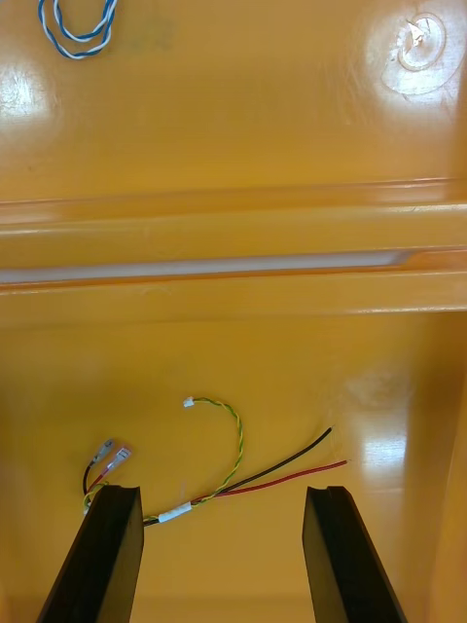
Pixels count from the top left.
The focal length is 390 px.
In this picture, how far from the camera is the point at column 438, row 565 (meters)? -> Roughly 0.255 m.
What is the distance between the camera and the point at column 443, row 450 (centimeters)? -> Roughly 22.5 cm.
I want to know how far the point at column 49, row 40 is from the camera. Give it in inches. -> I'd say 6.4 in.
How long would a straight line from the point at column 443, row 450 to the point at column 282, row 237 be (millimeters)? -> Around 183 mm, point to point.
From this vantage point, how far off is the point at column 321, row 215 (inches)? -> The point at column 321, row 215 sits about 4.8 in away.
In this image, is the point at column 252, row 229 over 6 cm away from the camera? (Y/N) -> Y
